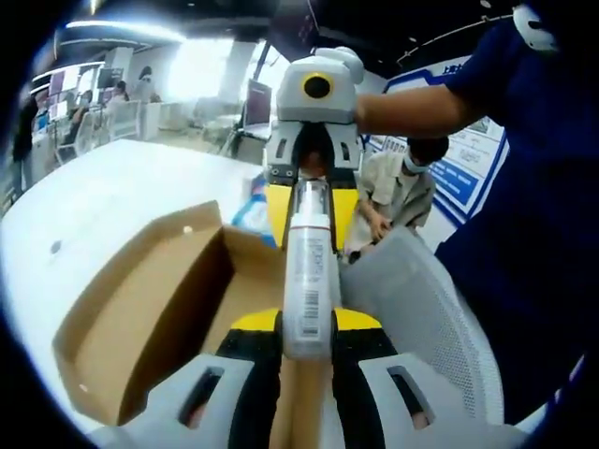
**Question:** How far is point 241,190 from me, looking through this camera? A rough figure will do. Spell it out.
**Answer:** Five hundred fifty-two millimetres

**Question:** Could you work out the distance between point 184,233 and point 445,345? A rough figure will do. Spell it out.
**Answer:** Four hundred five millimetres

**Question:** What's the spatial distance between point 241,190 and point 451,178? A rough figure will do. Spell it out.
**Answer:** One thousand seven hundred thirty-three millimetres

